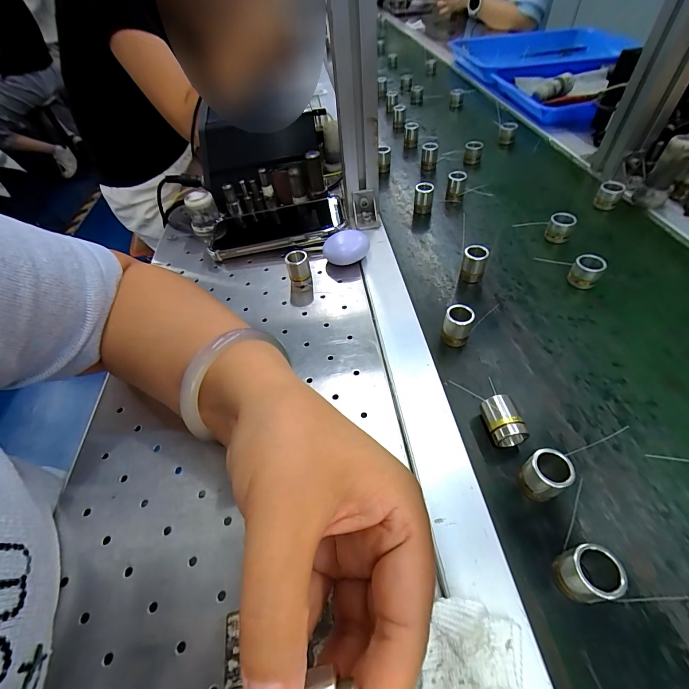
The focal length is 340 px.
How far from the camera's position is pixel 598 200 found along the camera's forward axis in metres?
0.409

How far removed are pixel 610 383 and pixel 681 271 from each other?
0.589 ft

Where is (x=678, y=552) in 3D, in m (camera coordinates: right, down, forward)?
(0.192, 0.119, 0.197)

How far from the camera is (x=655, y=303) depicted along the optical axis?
31.8cm

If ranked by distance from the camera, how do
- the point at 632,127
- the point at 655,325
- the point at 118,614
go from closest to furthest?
1. the point at 118,614
2. the point at 655,325
3. the point at 632,127

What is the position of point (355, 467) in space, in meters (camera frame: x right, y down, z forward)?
(0.004, 0.047, 0.132)

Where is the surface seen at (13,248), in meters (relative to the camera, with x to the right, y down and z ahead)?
(-0.176, -0.051, 0.182)

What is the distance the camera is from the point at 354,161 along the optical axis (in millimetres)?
381

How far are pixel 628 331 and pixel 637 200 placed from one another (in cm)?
21.2

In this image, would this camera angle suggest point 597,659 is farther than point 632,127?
No

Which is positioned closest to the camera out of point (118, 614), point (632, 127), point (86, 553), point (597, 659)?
point (597, 659)

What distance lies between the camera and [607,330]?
304 millimetres

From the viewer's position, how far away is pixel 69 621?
0.640ft

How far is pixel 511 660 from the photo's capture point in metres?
0.163

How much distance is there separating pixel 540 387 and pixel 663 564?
4.80 inches

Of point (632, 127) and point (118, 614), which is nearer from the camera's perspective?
point (118, 614)

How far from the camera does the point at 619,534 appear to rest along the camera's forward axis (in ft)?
0.670

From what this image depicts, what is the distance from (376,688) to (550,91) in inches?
32.05

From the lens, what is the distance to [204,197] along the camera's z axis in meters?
0.417

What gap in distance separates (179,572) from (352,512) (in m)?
0.150

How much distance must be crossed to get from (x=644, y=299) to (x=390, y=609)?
361mm

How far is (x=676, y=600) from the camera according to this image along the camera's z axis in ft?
0.601

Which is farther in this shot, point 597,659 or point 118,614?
point 118,614
